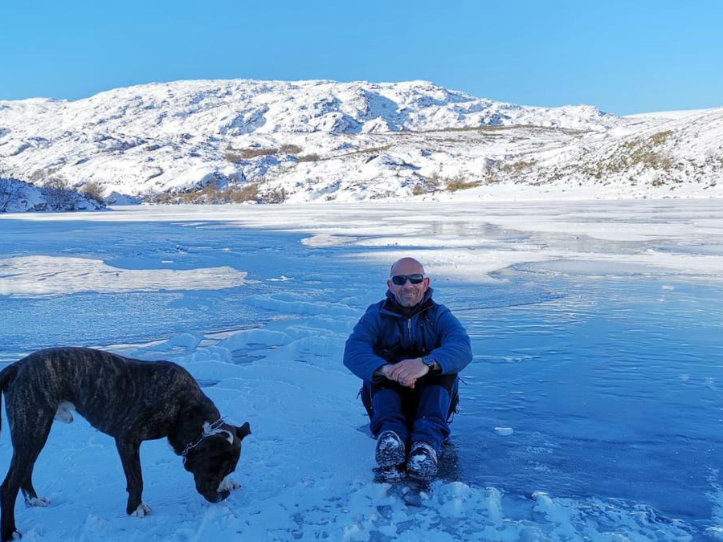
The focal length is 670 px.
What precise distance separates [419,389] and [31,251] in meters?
18.6

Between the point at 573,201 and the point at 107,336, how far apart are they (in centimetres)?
4677

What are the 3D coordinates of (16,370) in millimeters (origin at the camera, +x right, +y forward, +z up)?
(-1851, 3595, -534)

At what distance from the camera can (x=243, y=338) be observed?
8.30 metres

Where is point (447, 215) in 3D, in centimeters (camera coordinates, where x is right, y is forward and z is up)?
(498, 3875, 320)

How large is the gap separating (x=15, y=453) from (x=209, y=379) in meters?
3.04

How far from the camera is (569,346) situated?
7788mm

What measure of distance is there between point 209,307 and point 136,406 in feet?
22.3

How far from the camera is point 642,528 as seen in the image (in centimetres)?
367

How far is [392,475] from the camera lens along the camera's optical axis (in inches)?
170

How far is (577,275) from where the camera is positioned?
13.2 m

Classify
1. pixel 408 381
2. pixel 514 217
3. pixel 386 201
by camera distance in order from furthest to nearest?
pixel 386 201 > pixel 514 217 > pixel 408 381

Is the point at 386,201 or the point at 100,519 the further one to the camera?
the point at 386,201

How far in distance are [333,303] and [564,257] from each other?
7514 mm

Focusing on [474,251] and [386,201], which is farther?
[386,201]

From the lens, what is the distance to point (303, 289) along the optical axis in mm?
12174

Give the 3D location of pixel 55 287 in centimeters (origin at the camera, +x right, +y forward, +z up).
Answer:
(-580, 1269, -32)

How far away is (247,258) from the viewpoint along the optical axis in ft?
58.1

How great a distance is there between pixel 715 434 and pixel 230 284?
9523 millimetres

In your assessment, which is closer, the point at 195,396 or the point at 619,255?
the point at 195,396

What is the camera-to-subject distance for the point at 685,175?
54531 mm

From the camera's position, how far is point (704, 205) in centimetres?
3937

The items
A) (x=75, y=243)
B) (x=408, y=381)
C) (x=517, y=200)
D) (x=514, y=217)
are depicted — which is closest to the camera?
(x=408, y=381)
